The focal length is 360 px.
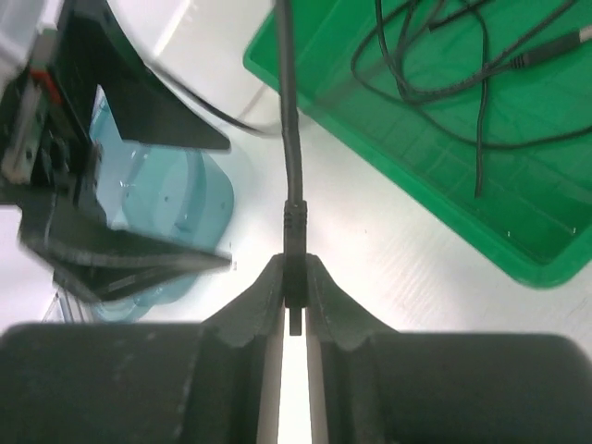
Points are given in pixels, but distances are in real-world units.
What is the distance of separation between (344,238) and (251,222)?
131 millimetres

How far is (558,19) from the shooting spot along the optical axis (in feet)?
0.878

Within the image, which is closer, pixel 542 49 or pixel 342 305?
pixel 342 305

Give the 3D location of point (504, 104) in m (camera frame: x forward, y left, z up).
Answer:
(0.278, -0.161, 0.095)

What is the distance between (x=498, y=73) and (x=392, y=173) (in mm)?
123

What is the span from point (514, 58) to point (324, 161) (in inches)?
7.25

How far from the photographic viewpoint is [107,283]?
0.201 meters

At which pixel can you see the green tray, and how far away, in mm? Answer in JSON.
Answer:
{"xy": [407, 157], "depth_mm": 318}

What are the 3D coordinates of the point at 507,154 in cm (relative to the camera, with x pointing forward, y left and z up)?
(26.8, -15.8, 5.4)

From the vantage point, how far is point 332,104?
387 mm

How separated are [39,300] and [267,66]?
0.671 meters

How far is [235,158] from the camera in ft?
1.546

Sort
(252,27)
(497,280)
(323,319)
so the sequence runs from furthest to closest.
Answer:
1. (252,27)
2. (497,280)
3. (323,319)

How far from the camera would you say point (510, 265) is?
0.660ft

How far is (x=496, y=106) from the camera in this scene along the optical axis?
281 millimetres

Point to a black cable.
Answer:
[293,166]

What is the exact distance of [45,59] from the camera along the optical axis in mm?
159

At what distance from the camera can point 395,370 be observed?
0.104 ft

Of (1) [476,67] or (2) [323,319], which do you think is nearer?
(2) [323,319]
